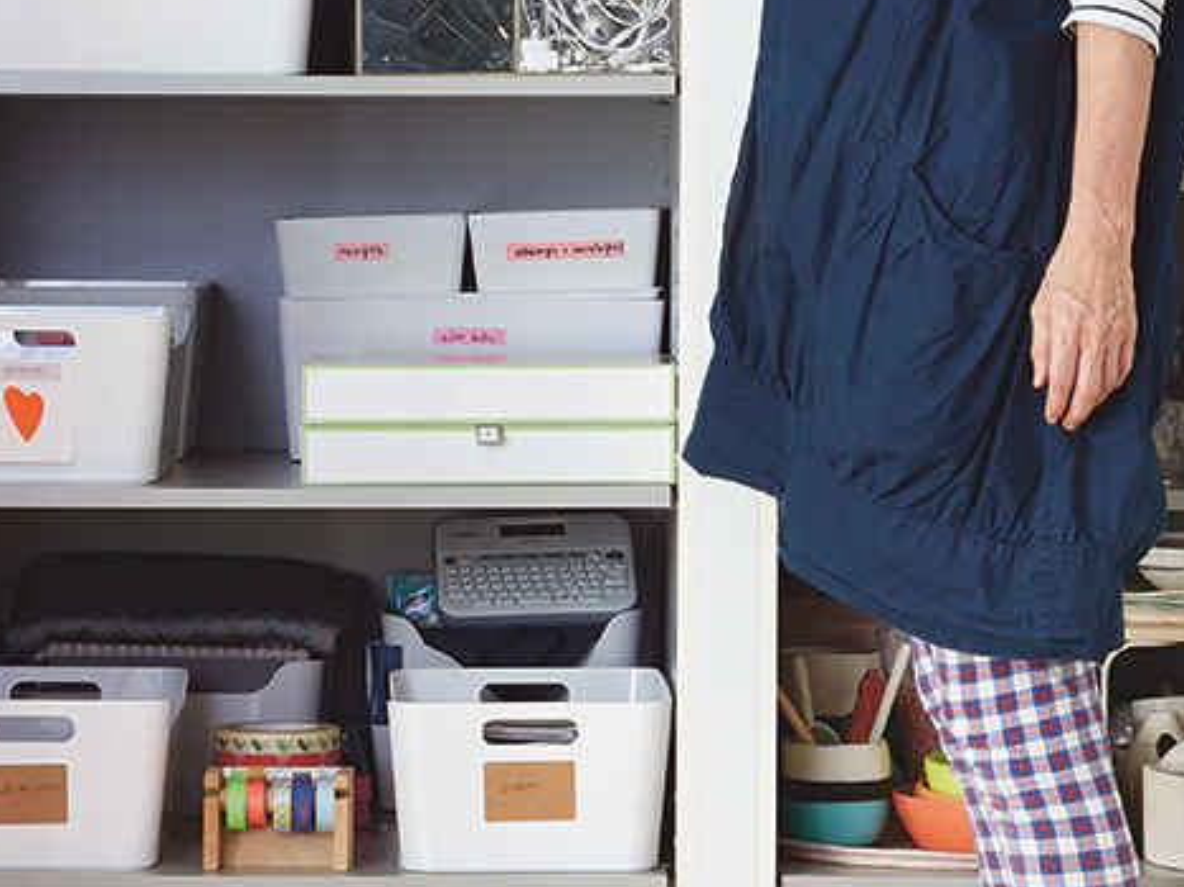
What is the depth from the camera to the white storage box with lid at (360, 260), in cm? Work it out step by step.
Edges: (279, 257), (465, 253)
Physical size across the view ≈ 16.2 cm
Size in the image = √((465 - 279)² + (257 - 253)²) = 186 px
Focal length ≈ 3020 px
Distance from the camera = focal length × physical size / size in the image = 3020 × 16.2 / 186 = 263.0 cm
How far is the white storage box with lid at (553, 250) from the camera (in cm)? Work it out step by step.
Edges: (470, 252), (660, 250)
Physical size across the view ≈ 16.5 cm
Size in the image = √((660 - 470)² + (252 - 250)²) = 190 px
Distance from the camera = focal length × physical size / size in the image = 3020 × 16.5 / 190 = 262.3 cm
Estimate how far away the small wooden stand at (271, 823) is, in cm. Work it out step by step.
Edges: (202, 816), (357, 816)
Physical size across the view ≈ 13.1 cm
Size in the image = 357 - 202 = 155 px
Distance from the camera = focal length × physical size / size in the image = 3020 × 13.1 / 155 = 255.2 cm
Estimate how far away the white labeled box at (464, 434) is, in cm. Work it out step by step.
Edges: (299, 432), (673, 428)
Physical size across the view ≈ 31.5 cm
Size in the image = √((673 - 299)² + (432 - 428)²) = 374 px
Distance from the camera = focal length × physical size / size in the image = 3020 × 31.5 / 374 = 254.4 cm
